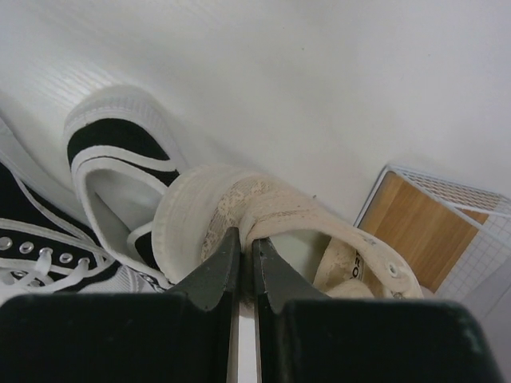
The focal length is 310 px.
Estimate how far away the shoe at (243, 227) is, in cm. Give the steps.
Real size ≈ 12.7 cm
Endpoints: (154, 218), (381, 241)
Size in the image = √((381 - 154)² + (241 - 218)²) = 228 px
Distance from the camera = focal length × real size / size in the image = 310 × 12.7 / 228 = 17.3 cm
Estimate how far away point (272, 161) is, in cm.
31.1
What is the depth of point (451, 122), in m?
0.341
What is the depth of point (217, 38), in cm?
24.8
